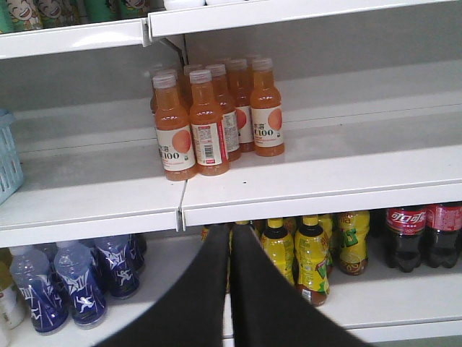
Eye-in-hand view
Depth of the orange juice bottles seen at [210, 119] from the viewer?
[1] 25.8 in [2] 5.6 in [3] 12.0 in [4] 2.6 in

[1] 25.8 in

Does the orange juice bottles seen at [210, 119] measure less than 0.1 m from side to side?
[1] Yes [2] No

[1] Yes

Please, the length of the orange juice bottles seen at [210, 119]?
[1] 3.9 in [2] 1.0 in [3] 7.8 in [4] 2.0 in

[3] 7.8 in

